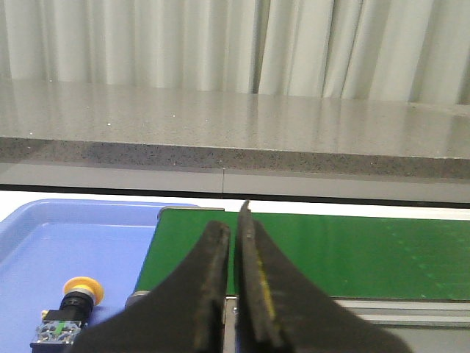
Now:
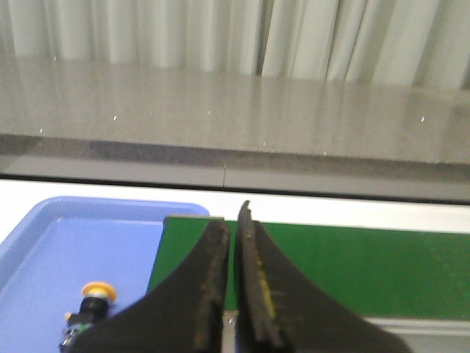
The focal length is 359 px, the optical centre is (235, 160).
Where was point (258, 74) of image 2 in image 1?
[254, 93]
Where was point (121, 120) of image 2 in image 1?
[115, 126]
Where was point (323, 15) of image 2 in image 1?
[317, 33]
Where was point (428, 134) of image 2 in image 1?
[432, 136]
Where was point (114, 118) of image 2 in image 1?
[108, 124]
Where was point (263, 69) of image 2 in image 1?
[259, 88]
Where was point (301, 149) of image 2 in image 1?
[303, 149]
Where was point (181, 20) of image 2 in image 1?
[176, 41]
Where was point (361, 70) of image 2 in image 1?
[357, 86]
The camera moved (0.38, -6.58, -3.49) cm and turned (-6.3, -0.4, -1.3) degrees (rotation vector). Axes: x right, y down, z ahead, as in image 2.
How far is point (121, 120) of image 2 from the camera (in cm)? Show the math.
In image 1: (115, 126)
Lens distortion: small
Without the rotation = (115, 126) rotated by (6.3, 0.4, 1.3) degrees = (117, 83)
Shift in y = 83 - 120 = -37 px
Pixels from centre = 83 - 160 = -77 px
Depth = (focal length * move down - pixels from centre * move ahead) / shift = (359 * (-6.58) - (-77) * (-3.49)) / (-37) = (-2362.22 - 268.73) / (-37) = -2630.95 / (-37) = 71.1 cm
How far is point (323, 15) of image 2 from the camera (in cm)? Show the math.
In image 1: (317, 33)
Lens distortion: small
Without the rotation = (317, 33) rotated by (6.3, 0.4, 1.3) degrees = (327, -12)
Shift in y = -12 - 15 = -27 px
Pixels from centre = -12 - 160 = -172 px
Depth = (focal length * move down - pixels from centre * move ahead) / shift = (359 * (-6.58) - (-172) * (-3.49)) / (-27) = (-2362.22 - 600.28) / (-27) = -2962.5 / (-27) = 109.7 cm
